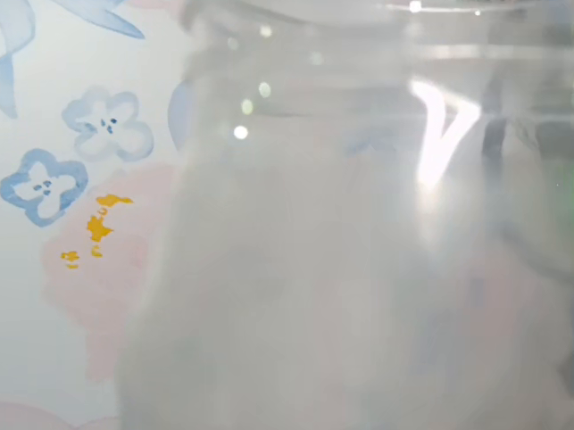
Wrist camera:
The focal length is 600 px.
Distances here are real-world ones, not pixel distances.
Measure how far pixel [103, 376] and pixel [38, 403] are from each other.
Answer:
Pixel [38, 403] lies at a distance from pixel [103, 376] of about 1.9 inches.
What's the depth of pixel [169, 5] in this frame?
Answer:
The distance between the lens and pixel [169, 5] is 26.4 inches.
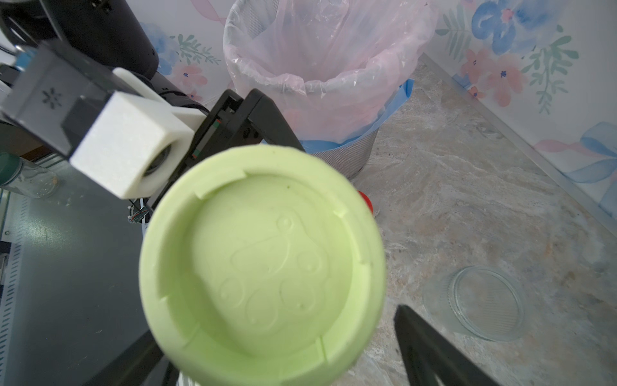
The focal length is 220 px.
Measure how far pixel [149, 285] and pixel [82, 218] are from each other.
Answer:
Pixel [82, 218] lies at a distance from pixel [149, 285] of about 28.4 inches.
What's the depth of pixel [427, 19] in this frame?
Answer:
The distance between the lens and pixel [427, 19] is 9.1 inches.
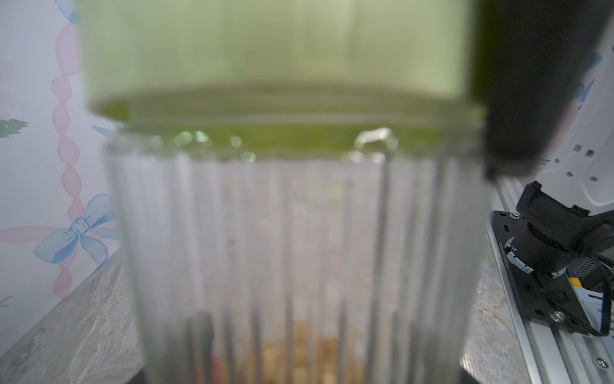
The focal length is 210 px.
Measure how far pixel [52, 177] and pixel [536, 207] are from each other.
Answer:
Pixel [536, 207] lies at a distance from pixel [52, 177] of about 31.0 inches.
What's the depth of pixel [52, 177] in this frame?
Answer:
The distance between the lens and pixel [52, 177] is 15.3 inches.
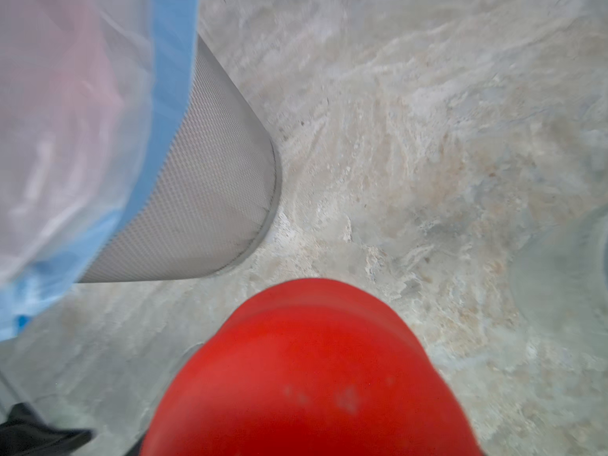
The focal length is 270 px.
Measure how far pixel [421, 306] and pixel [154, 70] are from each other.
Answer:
Pixel [154, 70] lies at a distance from pixel [421, 306] of about 10.1 inches.
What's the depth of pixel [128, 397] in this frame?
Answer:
The distance between the lens and pixel [128, 397] is 13.4 inches.
